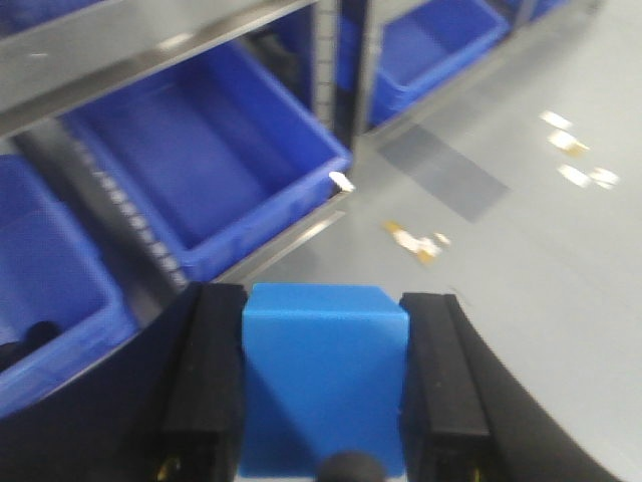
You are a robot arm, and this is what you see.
**Question:** does the light blue block at (323,412) sit closer to the lens than the dark-blue bin at (201,171) does
**Answer:** yes

**Question:** Quick one: depth of pixel (228,195) in m? Roughly is fine. Just the number.
**Answer:** 1.06

**Question:** Check which of the shelf at (130,55) and pixel (358,305) is farther from the camera.
**Answer:** shelf at (130,55)

**Question:** Guess how far pixel (434,172) is from the lens. Answer in m. Roughly is fine. Just the number.
**Answer:** 1.37

